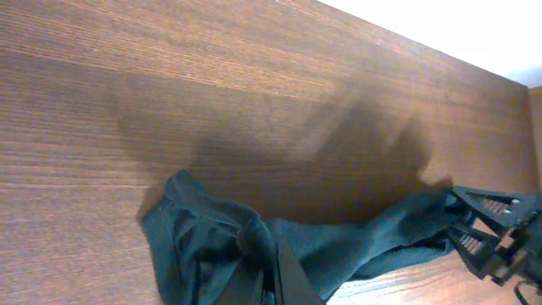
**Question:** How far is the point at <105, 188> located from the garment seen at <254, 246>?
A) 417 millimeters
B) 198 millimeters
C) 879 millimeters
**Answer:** B) 198 millimeters

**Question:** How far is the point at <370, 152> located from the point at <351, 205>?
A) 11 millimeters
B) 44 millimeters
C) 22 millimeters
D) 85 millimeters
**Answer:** D) 85 millimeters

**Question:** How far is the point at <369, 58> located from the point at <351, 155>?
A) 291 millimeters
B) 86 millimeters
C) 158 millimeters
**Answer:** C) 158 millimeters

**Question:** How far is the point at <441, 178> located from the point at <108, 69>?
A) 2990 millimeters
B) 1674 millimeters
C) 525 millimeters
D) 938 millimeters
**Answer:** C) 525 millimeters

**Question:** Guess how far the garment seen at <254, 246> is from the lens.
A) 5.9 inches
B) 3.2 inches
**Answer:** B) 3.2 inches

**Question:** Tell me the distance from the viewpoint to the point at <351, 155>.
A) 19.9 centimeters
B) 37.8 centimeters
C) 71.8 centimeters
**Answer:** B) 37.8 centimeters

